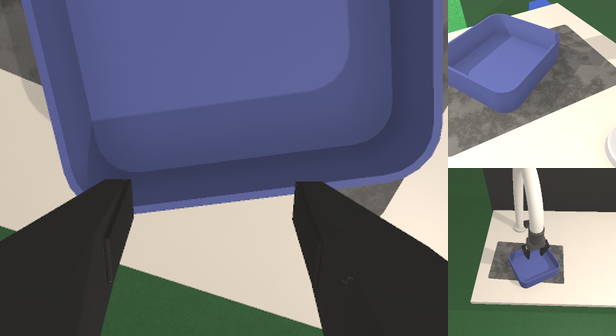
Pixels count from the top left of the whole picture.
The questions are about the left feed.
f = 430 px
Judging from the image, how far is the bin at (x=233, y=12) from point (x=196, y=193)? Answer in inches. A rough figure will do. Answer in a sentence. From the bin at (x=233, y=12) to point (x=196, y=193) it is 5 inches.
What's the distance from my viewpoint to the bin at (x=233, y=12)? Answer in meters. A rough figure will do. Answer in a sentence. The distance between the lens and the bin at (x=233, y=12) is 0.30 meters.
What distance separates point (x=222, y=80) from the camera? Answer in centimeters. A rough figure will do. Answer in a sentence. Point (x=222, y=80) has a depth from the camera of 31 centimeters.
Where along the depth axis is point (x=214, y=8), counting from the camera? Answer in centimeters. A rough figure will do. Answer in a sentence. Point (x=214, y=8) appears at a camera distance of 29 centimeters.
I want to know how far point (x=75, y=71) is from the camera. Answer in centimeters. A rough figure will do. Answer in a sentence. In camera coordinates, point (x=75, y=71) has a depth of 30 centimeters.
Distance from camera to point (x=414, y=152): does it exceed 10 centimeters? yes
